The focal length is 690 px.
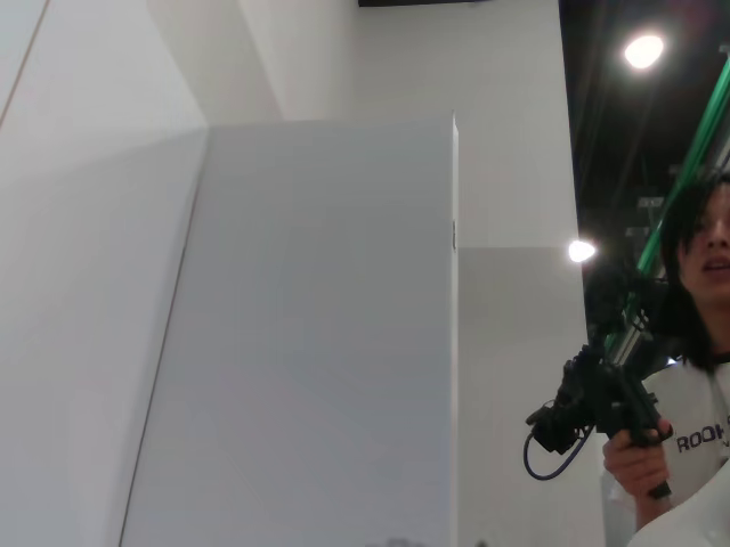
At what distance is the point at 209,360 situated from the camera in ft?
2.948

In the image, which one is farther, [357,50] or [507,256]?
[357,50]

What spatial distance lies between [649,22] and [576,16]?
14.33 inches

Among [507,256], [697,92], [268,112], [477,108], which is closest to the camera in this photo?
[268,112]

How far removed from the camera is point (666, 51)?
368.2 centimetres

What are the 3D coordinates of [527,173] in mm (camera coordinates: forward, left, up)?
(2215, -538, 329)

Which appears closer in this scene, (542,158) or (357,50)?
(542,158)

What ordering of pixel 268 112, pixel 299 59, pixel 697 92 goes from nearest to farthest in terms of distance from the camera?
pixel 268 112 < pixel 299 59 < pixel 697 92

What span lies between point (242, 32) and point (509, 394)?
1.135m

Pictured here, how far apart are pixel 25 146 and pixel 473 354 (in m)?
1.483

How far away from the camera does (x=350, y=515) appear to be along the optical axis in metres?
0.782

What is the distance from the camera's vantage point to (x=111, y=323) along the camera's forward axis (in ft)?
2.601

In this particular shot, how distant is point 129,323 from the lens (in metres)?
0.834

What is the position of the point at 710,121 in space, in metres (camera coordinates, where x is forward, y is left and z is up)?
(3.246, -1.627, 0.722)

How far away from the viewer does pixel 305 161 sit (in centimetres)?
102.9

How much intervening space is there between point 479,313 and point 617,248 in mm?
3383

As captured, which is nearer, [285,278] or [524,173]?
[285,278]

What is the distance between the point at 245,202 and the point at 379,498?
0.463 metres

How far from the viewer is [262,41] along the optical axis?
1500 millimetres

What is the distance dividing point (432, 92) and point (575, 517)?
4.831 ft

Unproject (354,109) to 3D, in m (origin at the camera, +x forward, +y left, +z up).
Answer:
(2.477, 0.014, 0.596)

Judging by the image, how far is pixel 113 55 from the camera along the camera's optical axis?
2.668 feet

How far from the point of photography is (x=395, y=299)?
901 mm
